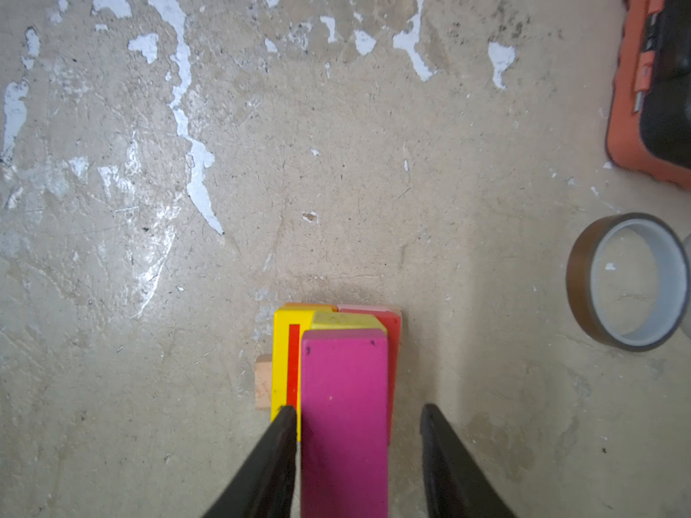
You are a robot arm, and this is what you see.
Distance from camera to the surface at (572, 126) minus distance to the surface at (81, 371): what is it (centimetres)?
4.1 cm
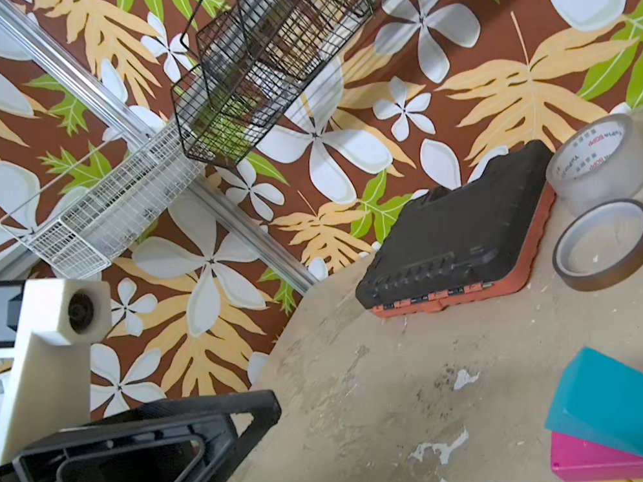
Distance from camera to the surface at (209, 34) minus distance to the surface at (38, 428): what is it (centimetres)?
48.7 cm
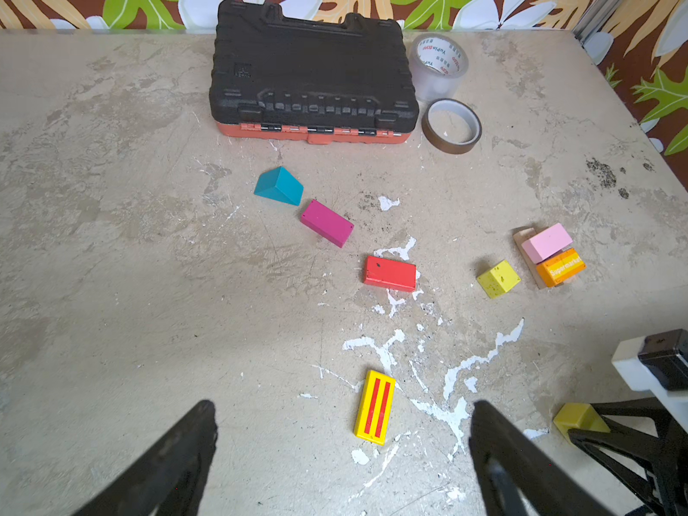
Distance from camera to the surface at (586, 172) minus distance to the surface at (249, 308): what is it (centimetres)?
16.0 cm
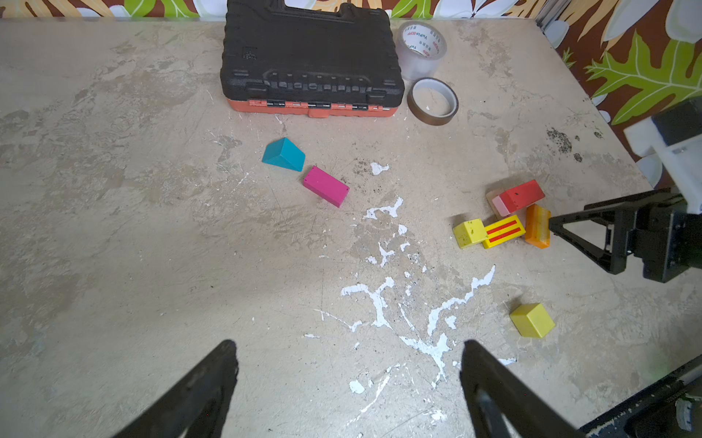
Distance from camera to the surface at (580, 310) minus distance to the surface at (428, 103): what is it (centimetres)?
-9.5 cm
